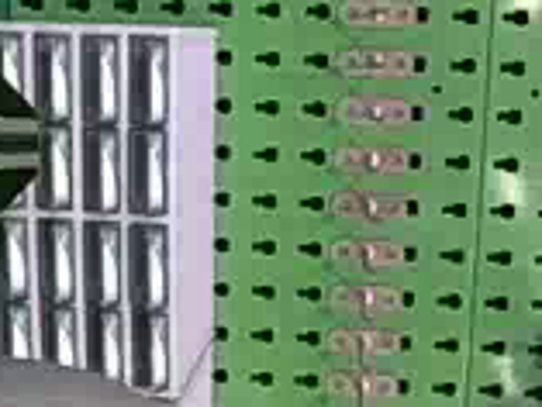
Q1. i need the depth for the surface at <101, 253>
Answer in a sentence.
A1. The distance between the lens and the surface at <101, 253> is 67.5 cm.

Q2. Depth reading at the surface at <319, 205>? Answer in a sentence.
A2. Seen from the camera, the surface at <319, 205> lies at a depth of 80.9 cm.

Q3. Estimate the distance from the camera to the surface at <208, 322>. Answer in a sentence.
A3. In this image, the depth of the surface at <208, 322> is roughly 80.5 cm.

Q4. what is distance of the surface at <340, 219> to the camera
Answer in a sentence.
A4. From the look of it, the surface at <340, 219> is 78.5 cm from the camera.

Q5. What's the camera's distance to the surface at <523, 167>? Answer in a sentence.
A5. In this image, the depth of the surface at <523, 167> is roughly 74.5 cm.

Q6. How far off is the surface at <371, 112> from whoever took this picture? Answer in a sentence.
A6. In this image, the depth of the surface at <371, 112> is roughly 75.5 cm.

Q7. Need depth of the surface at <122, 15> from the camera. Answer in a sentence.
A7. Along the camera's viewing axis, the surface at <122, 15> is 76.7 cm out.

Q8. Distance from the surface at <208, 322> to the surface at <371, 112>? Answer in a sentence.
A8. Measured point to point, the surface at <371, 112> and the surface at <208, 322> are 27.9 cm apart.

